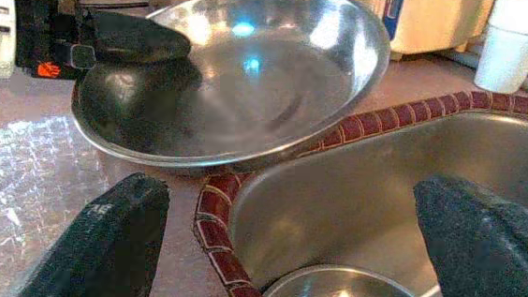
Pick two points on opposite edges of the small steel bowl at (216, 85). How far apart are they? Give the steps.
Actual span ~ 17.1 cm
Edge pixels: (81, 130), (385, 31)
Span in pixels = sqrt((385 - 81)**2 + (130 - 31)**2) = 320 px
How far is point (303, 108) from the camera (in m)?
0.227
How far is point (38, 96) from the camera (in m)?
0.267
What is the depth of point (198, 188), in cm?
19.2
